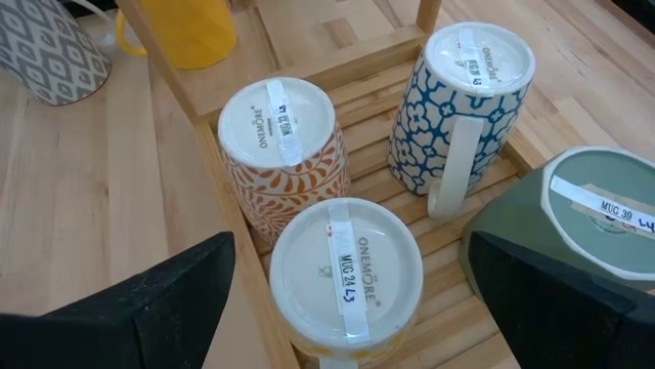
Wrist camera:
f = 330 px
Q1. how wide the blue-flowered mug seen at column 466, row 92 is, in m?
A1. 0.071 m

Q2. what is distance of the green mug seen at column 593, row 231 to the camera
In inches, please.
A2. 6.0 in

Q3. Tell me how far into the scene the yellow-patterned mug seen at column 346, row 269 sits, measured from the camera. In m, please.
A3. 0.138 m

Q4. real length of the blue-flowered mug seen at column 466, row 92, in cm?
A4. 12.7 cm

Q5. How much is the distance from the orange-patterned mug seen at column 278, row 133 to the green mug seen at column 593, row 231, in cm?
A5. 16.0 cm

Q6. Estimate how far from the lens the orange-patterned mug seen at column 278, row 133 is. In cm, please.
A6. 17.7 cm

